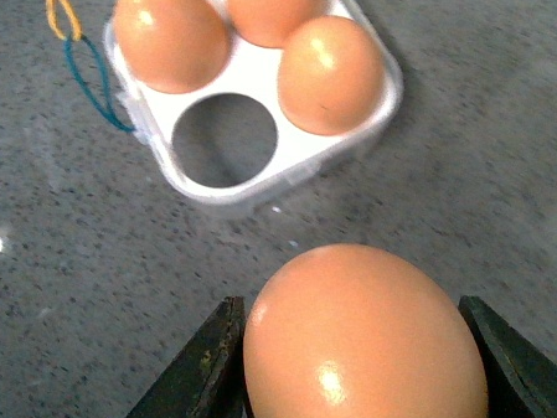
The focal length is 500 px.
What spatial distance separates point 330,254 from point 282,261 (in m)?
0.12

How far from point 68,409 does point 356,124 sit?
15.7 cm

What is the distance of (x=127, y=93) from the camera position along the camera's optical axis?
0.646 ft

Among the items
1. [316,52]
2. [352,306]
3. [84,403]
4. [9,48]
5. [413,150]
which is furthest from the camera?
[9,48]

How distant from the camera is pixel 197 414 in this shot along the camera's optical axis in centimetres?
7.0

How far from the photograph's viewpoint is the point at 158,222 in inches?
8.56

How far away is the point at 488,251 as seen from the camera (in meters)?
0.21

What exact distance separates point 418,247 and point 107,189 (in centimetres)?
13.9

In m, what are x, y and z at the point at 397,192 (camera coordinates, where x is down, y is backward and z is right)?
(-0.007, -0.216, 0.053)

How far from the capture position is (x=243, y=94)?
7.85 inches

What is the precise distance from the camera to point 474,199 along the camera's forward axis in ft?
0.70

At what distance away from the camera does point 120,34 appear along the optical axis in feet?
0.60

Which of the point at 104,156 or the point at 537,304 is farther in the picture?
the point at 104,156

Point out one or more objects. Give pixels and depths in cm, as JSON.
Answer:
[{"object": "box", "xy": [313, 155], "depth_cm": 18.7}, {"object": "egg", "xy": [366, 376], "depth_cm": 7.2}]

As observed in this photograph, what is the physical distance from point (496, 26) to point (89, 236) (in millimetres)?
218

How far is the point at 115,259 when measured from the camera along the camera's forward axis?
213 mm

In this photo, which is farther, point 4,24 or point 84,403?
point 4,24

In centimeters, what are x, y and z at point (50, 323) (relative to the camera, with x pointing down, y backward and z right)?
(4.7, -20.7, -9.3)
